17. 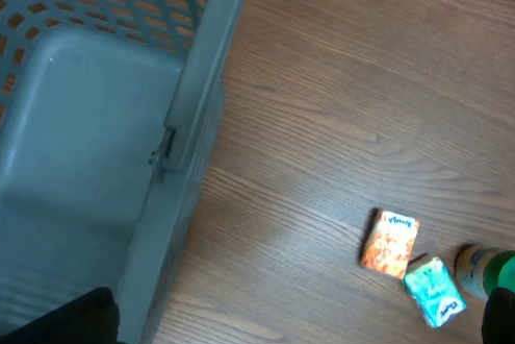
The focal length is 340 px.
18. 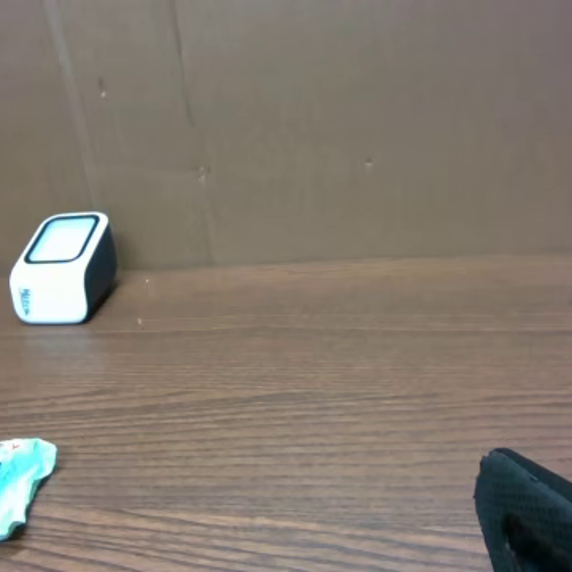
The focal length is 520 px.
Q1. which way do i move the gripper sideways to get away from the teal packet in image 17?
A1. left

